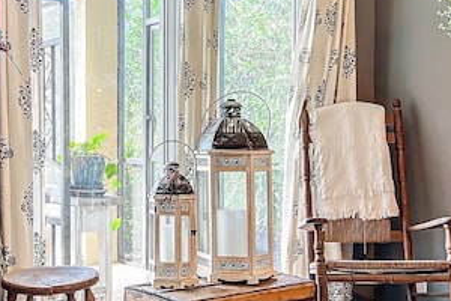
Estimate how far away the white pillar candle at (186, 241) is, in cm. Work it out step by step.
Edges: (187, 214), (187, 263)
Actual span ≈ 19.8 cm
Span in pixels = 263 - 214 = 49 px
Focal length ≈ 730 px
Depth = focal length * actual span / span in pixels = 730 * 19.8 / 49 = 295.0 cm
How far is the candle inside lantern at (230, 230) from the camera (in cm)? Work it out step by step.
Edges: (232, 209), (232, 257)
Actual span ≈ 19.4 cm
Span in pixels = 257 - 209 = 48 px
Depth = focal length * actual span / span in pixels = 730 * 19.4 / 48 = 295.0 cm
